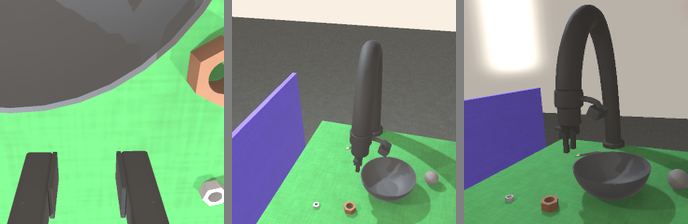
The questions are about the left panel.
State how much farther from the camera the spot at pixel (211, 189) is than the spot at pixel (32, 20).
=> Approximately 97 millimetres
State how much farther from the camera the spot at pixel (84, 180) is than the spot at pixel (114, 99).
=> Approximately 37 millimetres
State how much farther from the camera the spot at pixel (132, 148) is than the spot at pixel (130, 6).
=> Approximately 93 millimetres
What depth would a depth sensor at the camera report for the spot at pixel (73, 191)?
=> Approximately 280 millimetres
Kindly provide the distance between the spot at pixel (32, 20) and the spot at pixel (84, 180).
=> Approximately 147 millimetres
